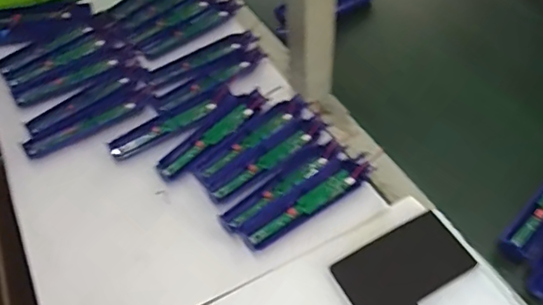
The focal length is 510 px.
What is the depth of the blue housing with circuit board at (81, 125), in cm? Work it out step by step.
Edges: (26, 154), (150, 94)
Physical size ~ 17.2 cm
Apparent size = sqrt((150 - 26)**2 + (154 - 94)**2) = 138 px
Distance = focal length * physical size / apparent size = 510 * 17.2 / 138 = 63.6 cm
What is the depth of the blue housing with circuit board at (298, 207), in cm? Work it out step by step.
Edges: (243, 241), (367, 160)
Physical size ~ 16.3 cm
Apparent size = sqrt((367 - 243)**2 + (241 - 160)**2) = 148 px
Distance = focal length * physical size / apparent size = 510 * 16.3 / 148 = 56.2 cm
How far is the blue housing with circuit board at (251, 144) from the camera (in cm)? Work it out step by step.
Edges: (198, 179), (302, 100)
Physical size ~ 15.8 cm
Apparent size = sqrt((302 - 198)**2 + (179 - 100)**2) = 131 px
Distance = focal length * physical size / apparent size = 510 * 15.8 / 131 = 61.5 cm
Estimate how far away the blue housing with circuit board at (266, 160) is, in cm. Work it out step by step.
Edges: (214, 201), (321, 122)
Physical size ~ 15.7 cm
Apparent size = sqrt((321 - 214)**2 + (201 - 122)**2) = 133 px
Distance = focal length * physical size / apparent size = 510 * 15.7 / 133 = 60.2 cm
